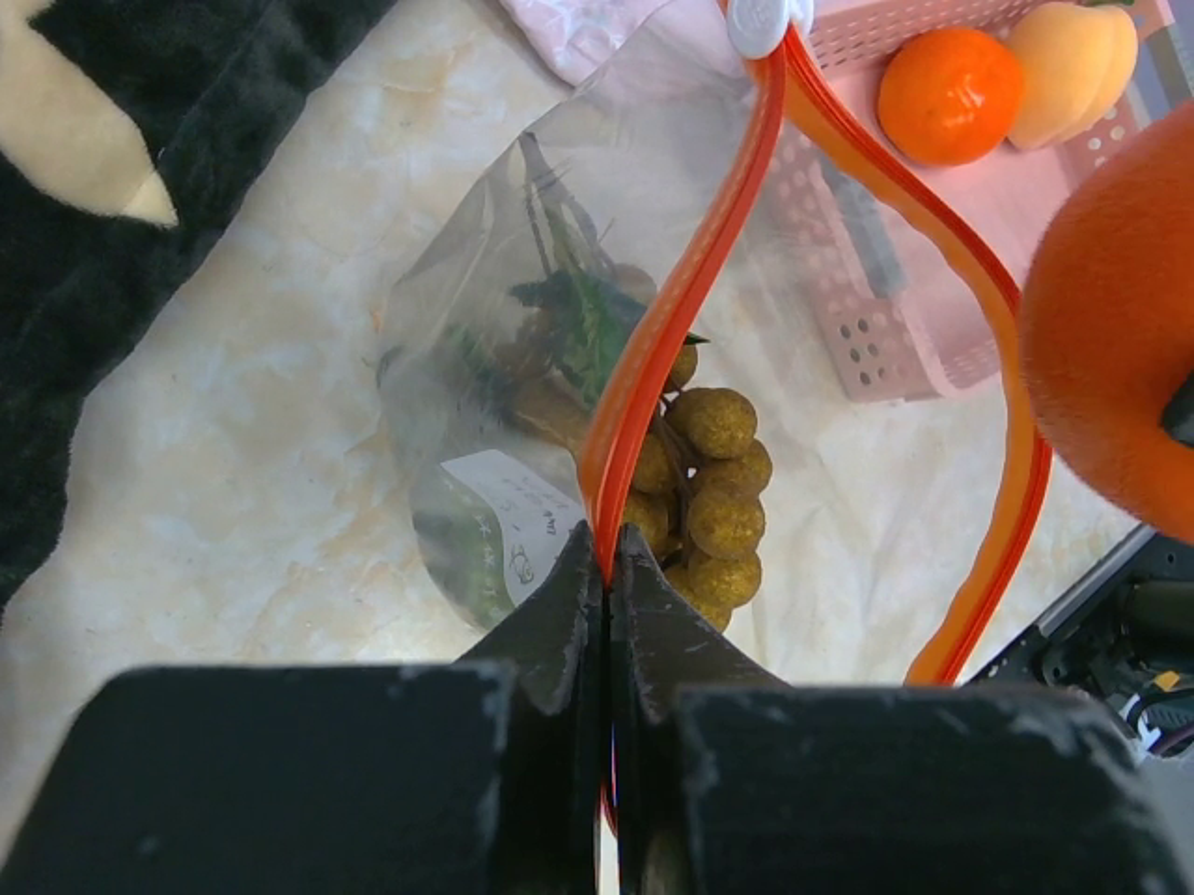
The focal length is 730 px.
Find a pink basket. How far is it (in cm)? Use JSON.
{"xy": [905, 340], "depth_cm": 37.2}
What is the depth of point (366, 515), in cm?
34.2
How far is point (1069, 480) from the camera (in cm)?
51.0
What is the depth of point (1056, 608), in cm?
49.4
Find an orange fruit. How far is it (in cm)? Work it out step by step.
Position in the image: (952, 88)
Edges: (902, 48), (997, 143)
Size in the image = √((997 - 902)² + (143 - 48)²) = 134 px
True size ≈ 8.3 cm
Distance = focal length × true size / size in the image = 730 × 8.3 / 134 = 45.2 cm
